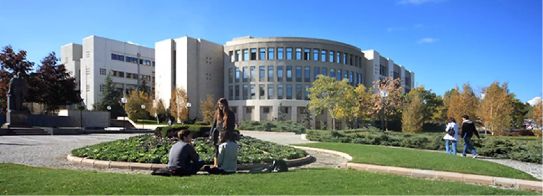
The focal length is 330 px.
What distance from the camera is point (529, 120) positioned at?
48.2 metres

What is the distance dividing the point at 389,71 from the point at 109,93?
5746 cm

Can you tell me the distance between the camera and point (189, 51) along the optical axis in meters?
55.5

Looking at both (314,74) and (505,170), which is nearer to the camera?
(505,170)

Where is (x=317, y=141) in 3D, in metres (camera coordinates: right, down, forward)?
(3.14, 3.01, 22.89)

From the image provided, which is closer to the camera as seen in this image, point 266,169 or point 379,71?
point 266,169

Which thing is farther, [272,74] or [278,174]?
[272,74]

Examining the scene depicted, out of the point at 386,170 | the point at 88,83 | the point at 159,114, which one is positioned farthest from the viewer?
the point at 88,83

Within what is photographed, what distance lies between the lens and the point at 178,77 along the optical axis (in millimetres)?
56719

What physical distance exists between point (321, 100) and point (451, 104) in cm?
1655

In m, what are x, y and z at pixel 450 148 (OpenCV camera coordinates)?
(7.90, 2.24, 14.73)

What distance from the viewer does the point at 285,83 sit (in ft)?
186

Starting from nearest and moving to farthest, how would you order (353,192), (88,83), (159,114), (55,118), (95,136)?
(353,192)
(95,136)
(55,118)
(159,114)
(88,83)

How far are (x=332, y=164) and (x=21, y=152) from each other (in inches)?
495

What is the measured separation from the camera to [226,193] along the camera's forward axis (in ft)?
17.5

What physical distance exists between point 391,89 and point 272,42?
21.8 m

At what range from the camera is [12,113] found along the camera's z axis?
2758 centimetres

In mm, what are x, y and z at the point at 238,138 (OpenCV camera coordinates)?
(-849, 1030, 8500)

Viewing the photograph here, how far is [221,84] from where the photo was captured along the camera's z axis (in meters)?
61.5

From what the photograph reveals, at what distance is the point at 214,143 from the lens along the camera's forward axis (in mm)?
8641

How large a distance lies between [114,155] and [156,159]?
170cm

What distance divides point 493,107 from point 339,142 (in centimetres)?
2304

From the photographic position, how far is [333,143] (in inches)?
719
